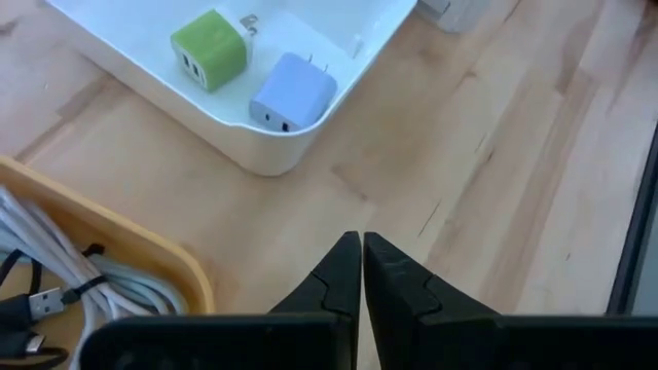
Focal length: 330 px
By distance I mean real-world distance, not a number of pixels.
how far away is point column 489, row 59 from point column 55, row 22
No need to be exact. approx. 331 millimetres
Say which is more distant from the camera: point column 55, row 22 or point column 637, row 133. point column 637, row 133
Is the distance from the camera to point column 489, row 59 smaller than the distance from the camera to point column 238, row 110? no
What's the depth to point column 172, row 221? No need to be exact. approx. 197 millimetres
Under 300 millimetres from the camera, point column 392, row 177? yes
